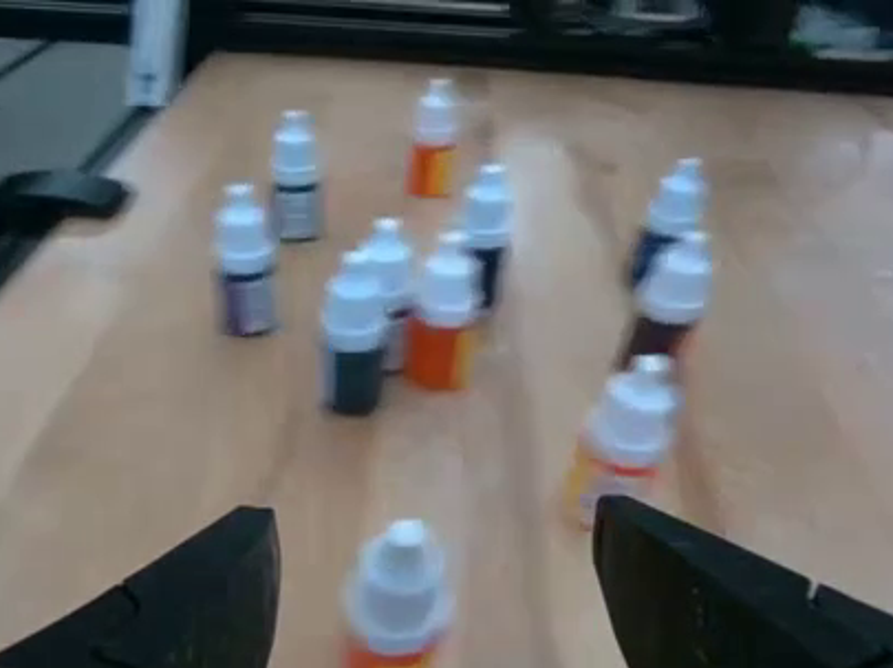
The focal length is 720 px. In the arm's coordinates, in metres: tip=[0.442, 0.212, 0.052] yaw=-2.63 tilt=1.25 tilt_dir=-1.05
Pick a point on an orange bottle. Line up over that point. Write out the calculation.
Orange bottle: at (391, 618)
Spot straight below the gripper: (433, 616)
Error right in the picture ≈ -0.007 m
Error up in the picture ≈ 0.000 m
Picture right, in the arm's axes = (cos(yaw), sin(yaw)) = (cos(-2.63), sin(-2.63)) = (-0.872, -0.490)
Picture up, in the arm's axes = (-sin(yaw), cos(yaw)) = (0.490, -0.872)
Move = error right × picture right + error up × picture up = -0.007 × (-0.872, -0.490) + 0.000 × (0.490, -0.872) = (0.006, 0.003) m
Target = tip + move = (0.442, 0.212) + (0.006, 0.003) = (0.448, 0.215) m
Length of the move = √(0.006² + 0.003²) = 0.007 m
Already lined up (within 0.02 m)? 0.007 < 0.02, so yes
